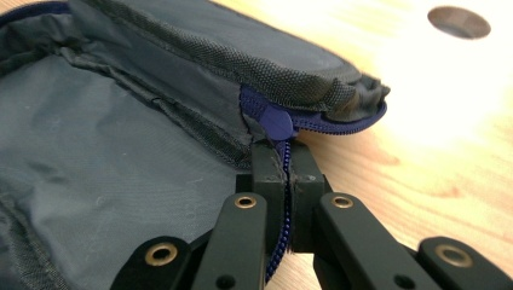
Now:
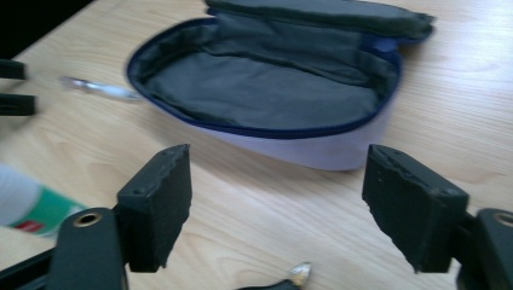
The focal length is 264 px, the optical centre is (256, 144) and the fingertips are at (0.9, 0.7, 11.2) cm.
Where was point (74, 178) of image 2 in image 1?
out of view
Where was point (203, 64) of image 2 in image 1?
[54, 80]
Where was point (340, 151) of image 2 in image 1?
out of view
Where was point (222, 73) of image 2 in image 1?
[70, 102]
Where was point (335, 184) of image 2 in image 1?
out of view
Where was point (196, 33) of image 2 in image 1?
[43, 26]
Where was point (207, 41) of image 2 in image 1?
[64, 40]
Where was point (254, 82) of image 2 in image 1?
[104, 131]
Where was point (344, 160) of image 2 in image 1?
out of view
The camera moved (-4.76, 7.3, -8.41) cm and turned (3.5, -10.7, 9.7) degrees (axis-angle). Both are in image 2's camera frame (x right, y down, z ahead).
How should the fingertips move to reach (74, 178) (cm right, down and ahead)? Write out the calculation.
In image 1: out of view, so can't triangulate
Depth ≈ 23.7 cm
Right of the camera ≈ -16.5 cm
Down from the camera ≈ 3.0 cm
From the fingertips = (right, down, depth) - fingertips = (-16.5, 3.0, 23.7) - (0.9, 0.7, 11.2) = (-17.4, 2.3, 12.5) cm
Between the fingers? no
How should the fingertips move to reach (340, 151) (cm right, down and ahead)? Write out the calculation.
In image 1: out of view, so can't triangulate
Depth ≈ 17.0 cm
Right of the camera = (x - centre x) · depth / focal length = (340 - 256) · 17.0 / 264 = 5.4 cm
Down from the camera = (y - centre y) · depth / focal length = (151 - 144) · 17.0 / 264 = 0.5 cm
From the fingertips = (right, down, depth) - fingertips = (5.4, 0.5, 17.0) - (0.9, 0.7, 11.2) = (4.5, -0.2, 5.8) cm
Between the fingers? no
